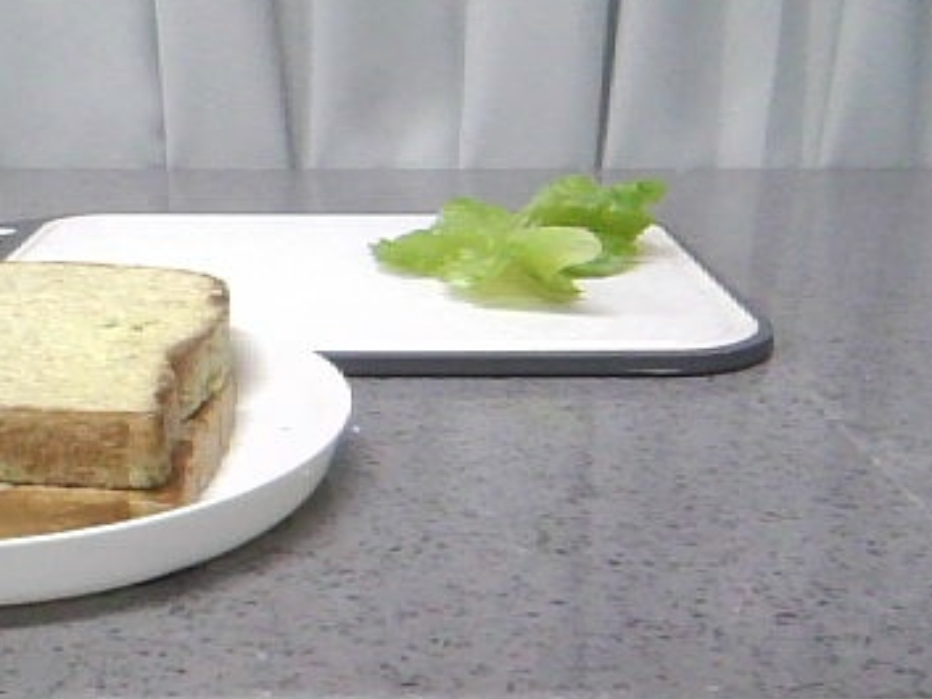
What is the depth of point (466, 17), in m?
0.827
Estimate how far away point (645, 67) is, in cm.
81.7
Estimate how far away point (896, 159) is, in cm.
84.6
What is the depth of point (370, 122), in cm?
83.9
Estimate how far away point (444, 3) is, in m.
0.831
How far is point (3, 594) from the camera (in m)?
0.281
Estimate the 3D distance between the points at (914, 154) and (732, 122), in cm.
12.4
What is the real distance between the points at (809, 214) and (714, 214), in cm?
6.5
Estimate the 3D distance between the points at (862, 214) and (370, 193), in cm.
32.3
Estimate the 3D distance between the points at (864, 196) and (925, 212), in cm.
6.3
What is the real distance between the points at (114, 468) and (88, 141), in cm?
60.1
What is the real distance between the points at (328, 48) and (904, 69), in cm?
37.4
